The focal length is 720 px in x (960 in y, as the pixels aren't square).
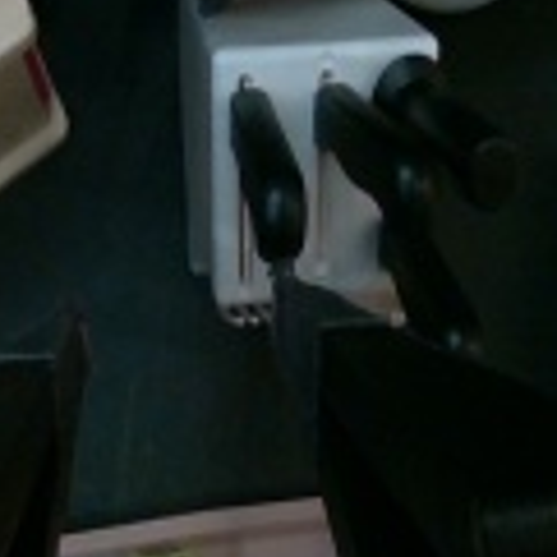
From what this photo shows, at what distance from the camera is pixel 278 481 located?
330 millimetres

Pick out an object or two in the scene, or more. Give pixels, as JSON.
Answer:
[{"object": "holder", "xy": [315, 181]}]

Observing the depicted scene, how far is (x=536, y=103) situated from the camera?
361 millimetres

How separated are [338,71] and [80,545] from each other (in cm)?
18.7

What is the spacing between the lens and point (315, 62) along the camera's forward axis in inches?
8.56

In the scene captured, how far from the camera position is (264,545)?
1.064 feet

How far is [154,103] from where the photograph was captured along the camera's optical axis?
33.4 centimetres

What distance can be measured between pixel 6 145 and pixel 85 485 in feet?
0.388

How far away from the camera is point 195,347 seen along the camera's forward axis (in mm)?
329

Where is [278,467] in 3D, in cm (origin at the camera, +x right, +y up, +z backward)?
(-0.1, -6.3, -33.0)

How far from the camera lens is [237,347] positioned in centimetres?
33.1

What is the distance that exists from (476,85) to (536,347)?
0.314ft

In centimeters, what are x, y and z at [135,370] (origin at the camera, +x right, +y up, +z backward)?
(-6.5, -3.1, -32.4)

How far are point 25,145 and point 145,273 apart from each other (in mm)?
70

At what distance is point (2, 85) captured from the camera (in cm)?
25.1
